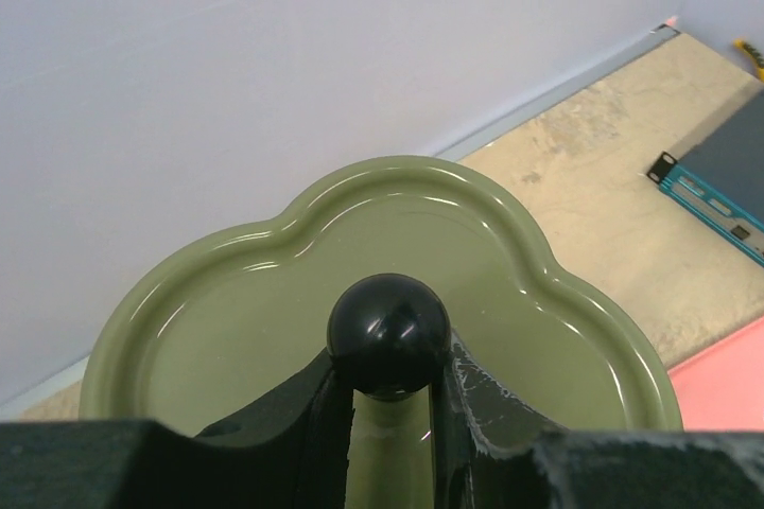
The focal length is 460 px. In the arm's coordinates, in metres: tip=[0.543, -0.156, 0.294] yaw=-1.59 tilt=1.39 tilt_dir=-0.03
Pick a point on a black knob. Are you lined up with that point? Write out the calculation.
Black knob: at (389, 328)
Spot straight below the gripper: (399, 335)
Error right in the image: about -0.002 m
Error up in the image: about -0.017 m
Image right, in the arm's axes = (cos(yaw), sin(yaw)) = (cos(-1.59), sin(-1.59)) = (-0.019, -1.000)
Image up, in the arm's axes = (-sin(yaw), cos(yaw)) = (1.000, -0.019)
Move = error right * image right + error up * image up = -0.002 * (-0.019, -1.000) + (-0.017) * (1.000, -0.019) = (-0.017, 0.002) m
Target = tip + move = (0.543, -0.156) + (-0.017, 0.002) = (0.526, -0.154) m
Distance to move = sqrt((-0.017)^2 + 0.002^2) = 0.017 m
Lined up (within 0.02 m)? 0.017 < 0.02, so yes
